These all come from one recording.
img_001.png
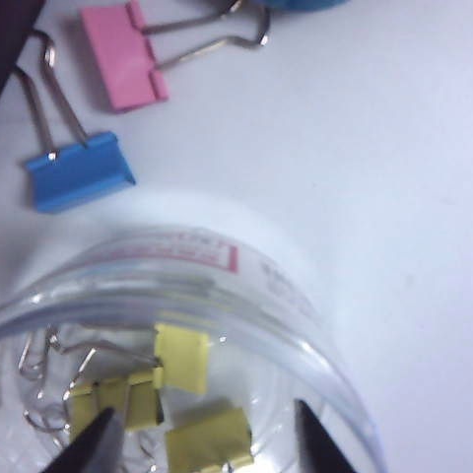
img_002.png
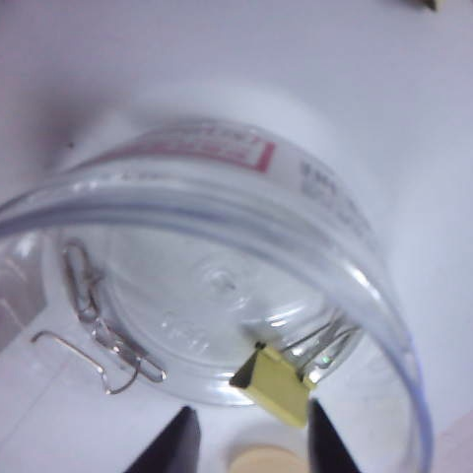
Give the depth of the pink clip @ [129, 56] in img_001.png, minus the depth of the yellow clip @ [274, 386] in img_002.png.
-22 mm
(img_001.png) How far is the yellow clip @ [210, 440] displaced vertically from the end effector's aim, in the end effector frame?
39 mm down
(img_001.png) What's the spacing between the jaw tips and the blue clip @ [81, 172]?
70 mm
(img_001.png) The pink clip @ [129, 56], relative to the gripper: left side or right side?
left
